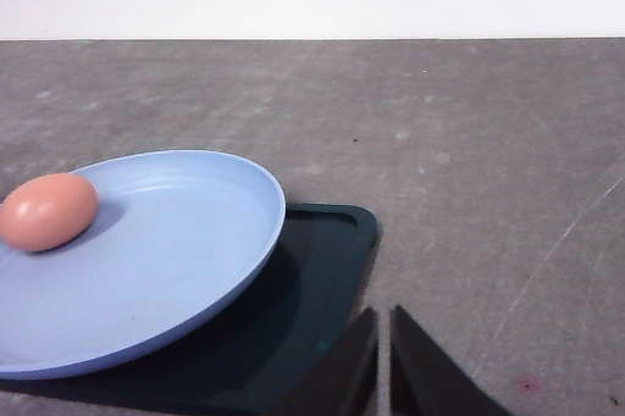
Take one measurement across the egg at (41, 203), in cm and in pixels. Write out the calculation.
True size ≈ 4.4 cm
Opposite edges: (30, 180), (62, 244)
Apparent size = √((62 - 30)² + (244 - 180)²) = 72 px
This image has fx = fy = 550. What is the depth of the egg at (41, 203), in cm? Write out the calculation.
Distance from the camera = focal length × true size / apparent size = 550 × 4.4 / 72 = 33.6 cm
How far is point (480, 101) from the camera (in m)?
0.53
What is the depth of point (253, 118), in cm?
52.5
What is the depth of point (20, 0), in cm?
76.5
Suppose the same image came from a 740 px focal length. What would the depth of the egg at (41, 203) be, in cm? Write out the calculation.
Distance from the camera = focal length × true size / apparent size = 740 × 4.4 / 72 = 45.2 cm
